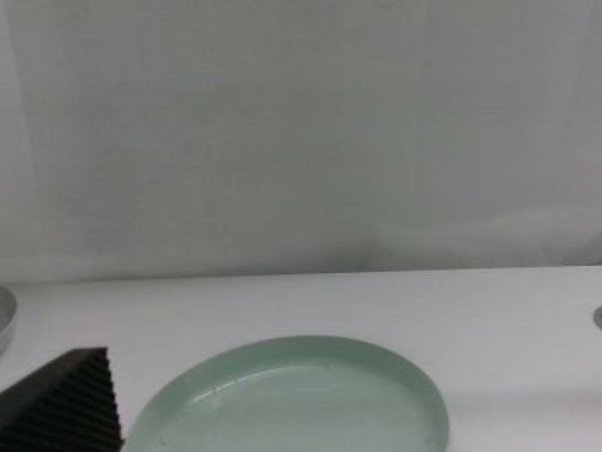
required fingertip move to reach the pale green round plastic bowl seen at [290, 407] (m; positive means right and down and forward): [-0.056, 0.194, 0.255]
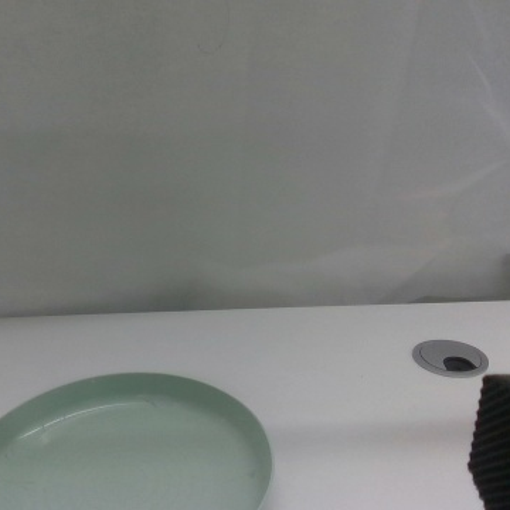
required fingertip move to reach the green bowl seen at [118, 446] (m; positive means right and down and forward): [-0.054, 0.195, 0.252]
